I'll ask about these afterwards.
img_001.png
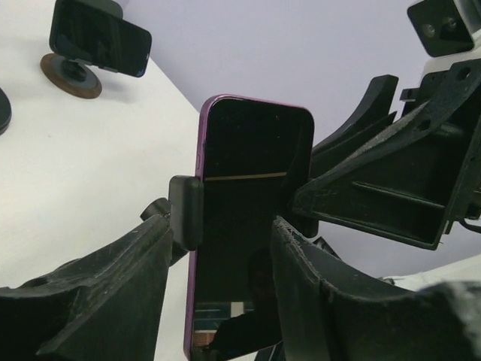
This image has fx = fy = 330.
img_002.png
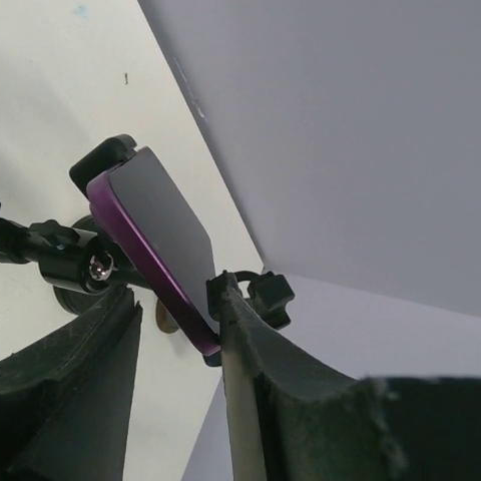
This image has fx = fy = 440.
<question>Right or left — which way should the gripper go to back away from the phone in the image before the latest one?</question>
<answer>Right.</answer>
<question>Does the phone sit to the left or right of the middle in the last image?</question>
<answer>Left.</answer>
